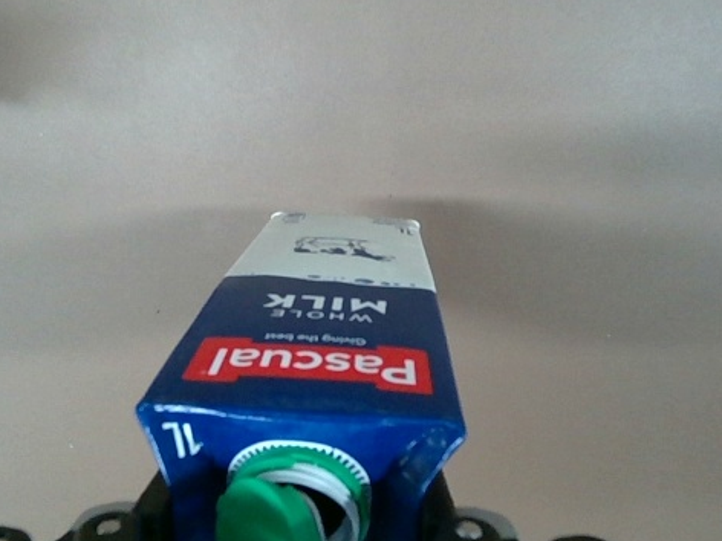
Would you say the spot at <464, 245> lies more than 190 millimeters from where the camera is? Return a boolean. true
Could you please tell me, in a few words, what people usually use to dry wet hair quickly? A hair dryer
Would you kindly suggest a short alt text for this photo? Opened Pascual whole milk carton held by a gripper
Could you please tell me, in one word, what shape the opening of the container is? Round
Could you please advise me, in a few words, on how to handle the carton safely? Keep it upright and don't squeeze
